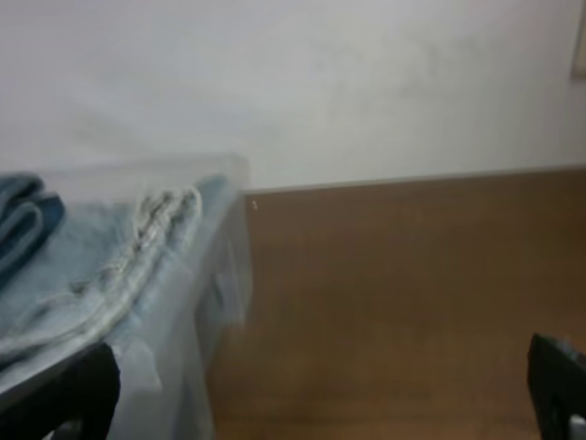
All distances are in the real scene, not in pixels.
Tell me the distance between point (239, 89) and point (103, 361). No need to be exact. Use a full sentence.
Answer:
From point (239, 89) to point (103, 361) it is 531 mm.
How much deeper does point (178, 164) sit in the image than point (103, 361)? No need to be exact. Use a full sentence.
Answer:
Point (178, 164) is farther from the camera than point (103, 361) by 544 mm.
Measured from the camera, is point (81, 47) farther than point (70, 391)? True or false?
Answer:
True.
